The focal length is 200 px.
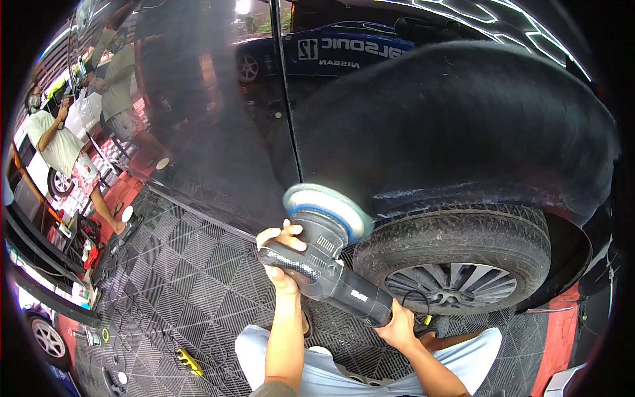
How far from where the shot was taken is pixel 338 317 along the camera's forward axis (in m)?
0.778

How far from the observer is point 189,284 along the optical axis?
887 mm

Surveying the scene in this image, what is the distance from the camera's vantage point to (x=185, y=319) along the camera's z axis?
780mm

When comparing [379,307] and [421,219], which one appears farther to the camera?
[421,219]

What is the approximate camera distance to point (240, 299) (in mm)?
845

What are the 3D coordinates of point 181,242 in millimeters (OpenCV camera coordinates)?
(-833, 219, 1037)

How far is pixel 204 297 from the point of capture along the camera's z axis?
854 mm

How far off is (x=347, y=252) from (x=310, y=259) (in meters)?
0.376

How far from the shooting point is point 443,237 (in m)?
0.327

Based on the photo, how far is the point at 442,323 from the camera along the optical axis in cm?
65.6

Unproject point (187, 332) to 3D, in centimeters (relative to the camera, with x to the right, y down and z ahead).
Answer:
(-67.3, 65.8, 74.1)

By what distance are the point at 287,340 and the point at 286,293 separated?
94 mm

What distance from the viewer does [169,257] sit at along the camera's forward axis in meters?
0.985

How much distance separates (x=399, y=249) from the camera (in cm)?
40.6

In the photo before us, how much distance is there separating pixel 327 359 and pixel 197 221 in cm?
108.0

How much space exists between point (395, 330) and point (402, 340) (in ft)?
0.098

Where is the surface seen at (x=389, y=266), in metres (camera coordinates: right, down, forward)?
(0.178, 0.147, 0.461)

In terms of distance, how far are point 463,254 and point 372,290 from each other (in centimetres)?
19.6

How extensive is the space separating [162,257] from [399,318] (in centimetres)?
132.2
